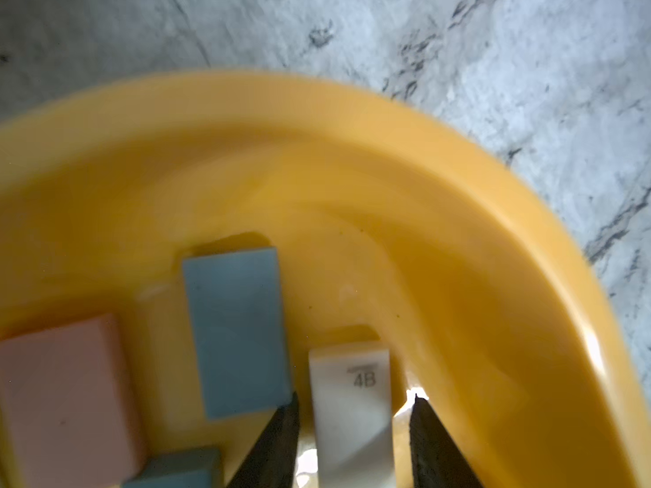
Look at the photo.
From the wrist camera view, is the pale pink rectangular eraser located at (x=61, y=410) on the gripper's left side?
Yes
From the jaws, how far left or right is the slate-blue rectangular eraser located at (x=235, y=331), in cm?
3.0cm to the left.
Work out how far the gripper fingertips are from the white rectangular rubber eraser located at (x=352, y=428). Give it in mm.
The fingertips are 14mm from the white rectangular rubber eraser located at (x=352, y=428).
